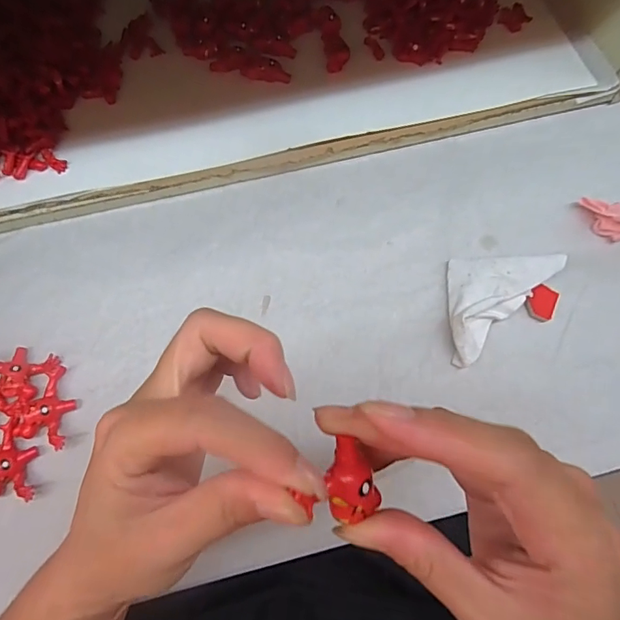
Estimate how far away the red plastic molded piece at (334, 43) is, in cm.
35.7
